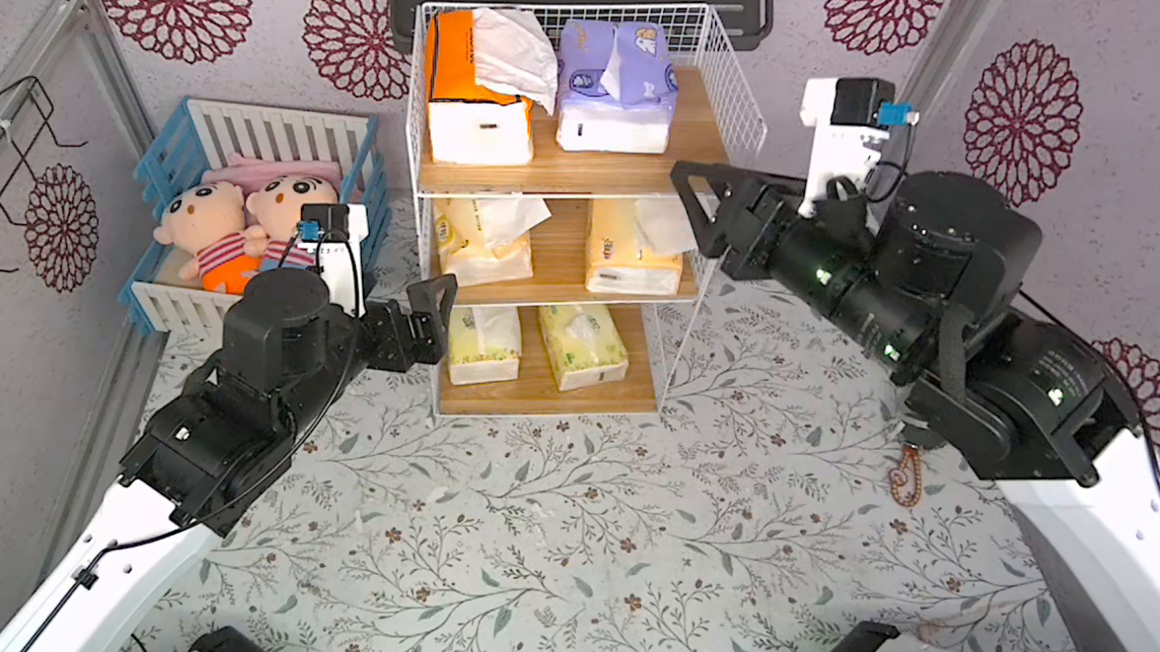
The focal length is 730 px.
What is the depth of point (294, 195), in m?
1.00
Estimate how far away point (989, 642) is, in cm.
80.3
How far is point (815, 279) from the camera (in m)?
0.47
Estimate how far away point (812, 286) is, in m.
0.47
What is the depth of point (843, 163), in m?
0.47
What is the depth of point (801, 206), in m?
0.48
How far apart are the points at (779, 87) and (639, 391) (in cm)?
52.8
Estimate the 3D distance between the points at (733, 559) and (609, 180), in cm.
49.6
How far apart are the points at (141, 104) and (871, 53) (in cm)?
110.8
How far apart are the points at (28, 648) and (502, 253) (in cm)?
50.8
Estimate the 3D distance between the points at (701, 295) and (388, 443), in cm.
44.4
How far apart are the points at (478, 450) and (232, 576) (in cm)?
32.5
